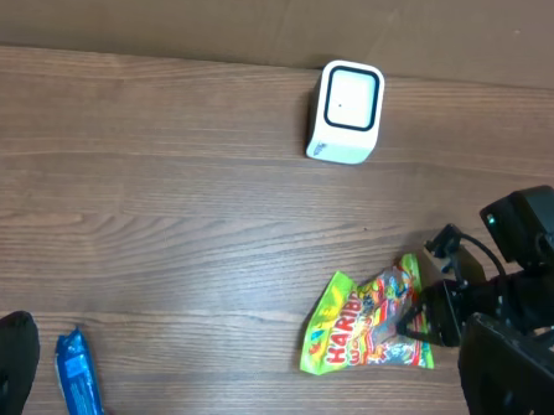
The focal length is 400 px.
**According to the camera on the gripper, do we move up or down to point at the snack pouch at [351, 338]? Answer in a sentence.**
In the wrist camera image, pointing straight at the snack pouch at [351, 338] requires the gripper to move down.

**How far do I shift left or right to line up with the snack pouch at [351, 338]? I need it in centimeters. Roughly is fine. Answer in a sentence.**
The TCP must translate sideways to align with the snack pouch at [351, 338], by 13 centimetres to the right.

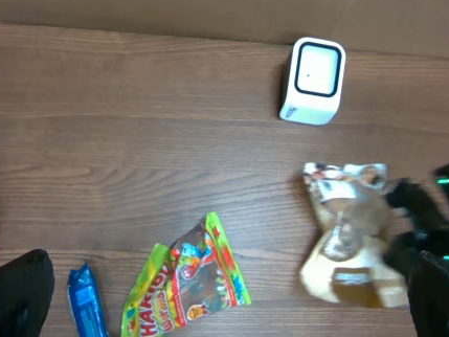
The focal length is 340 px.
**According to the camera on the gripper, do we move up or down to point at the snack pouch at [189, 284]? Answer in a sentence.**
In the wrist camera image, pointing straight at the snack pouch at [189, 284] requires the gripper to move down.

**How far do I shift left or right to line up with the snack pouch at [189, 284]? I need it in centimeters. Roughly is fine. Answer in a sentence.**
The TCP must translate sideways to align with the snack pouch at [189, 284], by 5 centimetres to the left.

